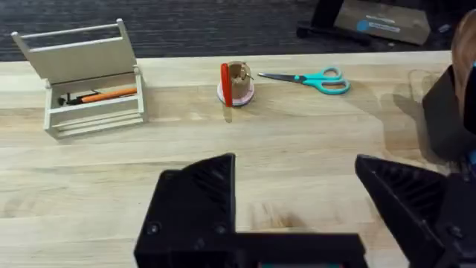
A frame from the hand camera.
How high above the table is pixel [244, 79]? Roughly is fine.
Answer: It's 0.07 m up.
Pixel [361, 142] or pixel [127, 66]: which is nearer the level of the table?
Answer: Pixel [361, 142] is lower.
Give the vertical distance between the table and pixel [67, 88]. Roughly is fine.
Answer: It's 0.03 m up.
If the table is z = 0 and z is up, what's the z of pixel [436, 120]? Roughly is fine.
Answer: Its height is 0.06 m.
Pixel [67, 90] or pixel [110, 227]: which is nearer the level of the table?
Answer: Pixel [110, 227] is lower.
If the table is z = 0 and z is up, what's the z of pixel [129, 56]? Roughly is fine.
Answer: It's 0.08 m up.
